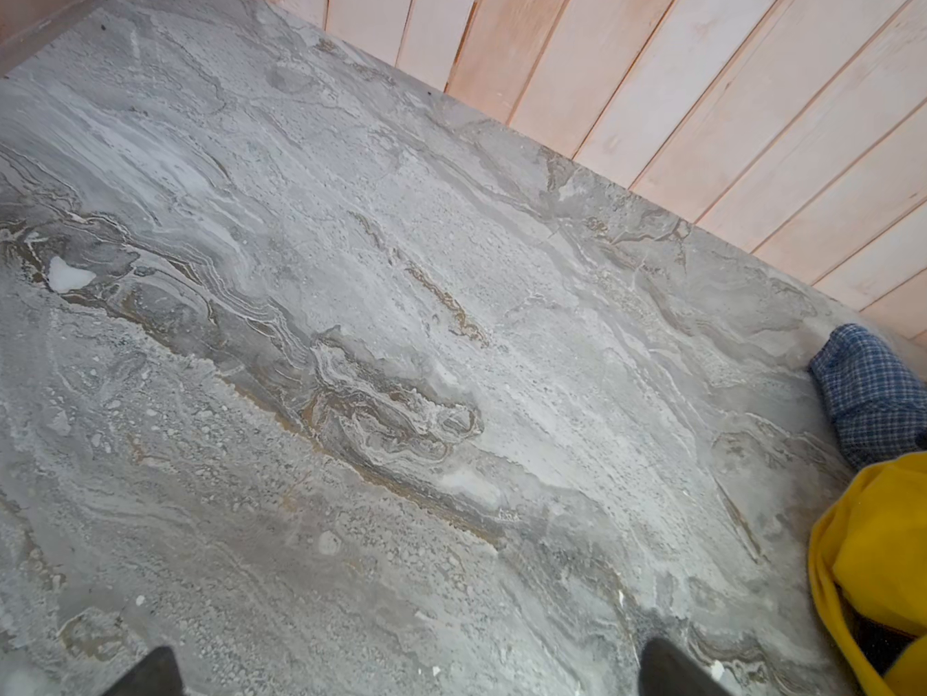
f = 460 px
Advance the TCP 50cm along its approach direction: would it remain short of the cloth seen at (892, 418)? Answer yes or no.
No
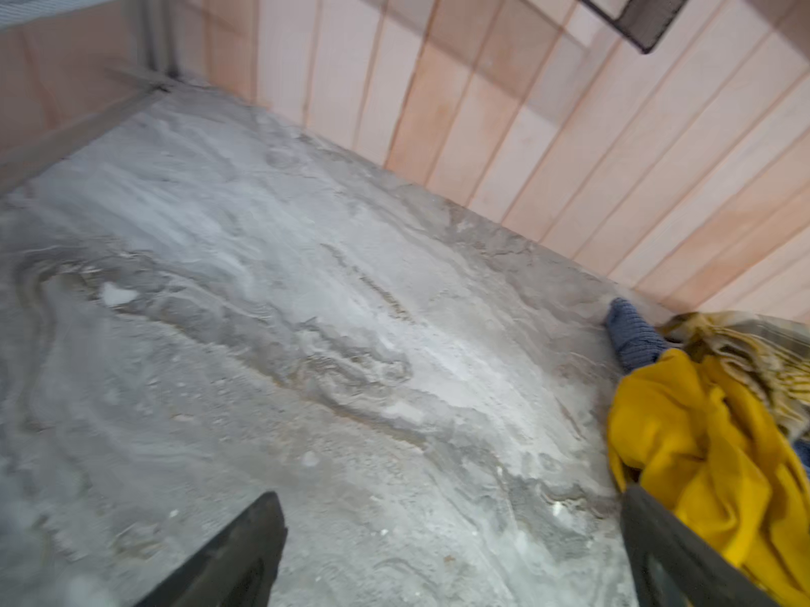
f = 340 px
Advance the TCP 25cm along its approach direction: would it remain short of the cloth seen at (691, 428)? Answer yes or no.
No
